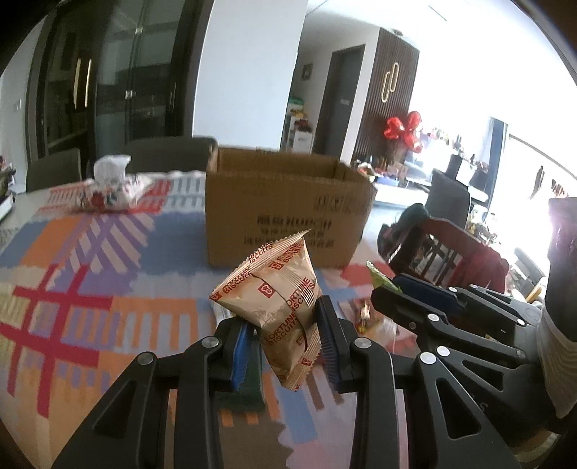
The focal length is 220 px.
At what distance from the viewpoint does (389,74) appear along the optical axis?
5.753 ft

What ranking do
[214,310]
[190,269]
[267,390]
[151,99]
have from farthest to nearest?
[151,99]
[190,269]
[214,310]
[267,390]

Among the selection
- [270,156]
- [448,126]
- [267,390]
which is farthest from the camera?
[448,126]

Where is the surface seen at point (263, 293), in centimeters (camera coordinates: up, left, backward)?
(-2.2, 1.0, -10.0)

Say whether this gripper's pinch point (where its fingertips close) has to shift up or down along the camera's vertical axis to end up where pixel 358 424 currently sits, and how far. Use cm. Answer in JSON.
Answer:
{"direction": "down", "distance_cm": 1.9}

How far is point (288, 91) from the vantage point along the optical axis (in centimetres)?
119.1

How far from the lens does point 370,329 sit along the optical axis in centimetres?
24.6

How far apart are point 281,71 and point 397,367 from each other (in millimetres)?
1539

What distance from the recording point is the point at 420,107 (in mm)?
2089

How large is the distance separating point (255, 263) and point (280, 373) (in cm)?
6.4

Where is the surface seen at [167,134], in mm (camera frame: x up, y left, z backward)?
(753, 803, -1208)

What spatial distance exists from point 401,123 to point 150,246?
9.117ft

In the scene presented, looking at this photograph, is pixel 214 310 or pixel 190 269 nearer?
pixel 214 310

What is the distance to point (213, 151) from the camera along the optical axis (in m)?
0.31

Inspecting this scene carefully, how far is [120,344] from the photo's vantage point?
18.5cm

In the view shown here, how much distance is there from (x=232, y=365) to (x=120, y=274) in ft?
0.99

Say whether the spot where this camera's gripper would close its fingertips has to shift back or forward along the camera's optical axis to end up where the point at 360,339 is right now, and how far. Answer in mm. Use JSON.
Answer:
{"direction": "back", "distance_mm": 50}

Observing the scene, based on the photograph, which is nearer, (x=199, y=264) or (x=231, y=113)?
(x=199, y=264)

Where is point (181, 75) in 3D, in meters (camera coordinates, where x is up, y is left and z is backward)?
(1.079, 0.662, -0.989)

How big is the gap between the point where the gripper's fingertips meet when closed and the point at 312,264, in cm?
22.4

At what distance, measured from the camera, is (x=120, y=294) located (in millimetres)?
239

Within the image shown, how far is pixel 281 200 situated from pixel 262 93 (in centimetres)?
127.7

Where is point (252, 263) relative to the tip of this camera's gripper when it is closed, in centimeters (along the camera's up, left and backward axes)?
(2.6, 1.7, 2.1)

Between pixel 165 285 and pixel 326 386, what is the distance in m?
0.24

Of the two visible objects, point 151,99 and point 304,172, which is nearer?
point 304,172

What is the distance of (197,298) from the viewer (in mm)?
269

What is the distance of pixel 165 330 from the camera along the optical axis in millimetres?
221
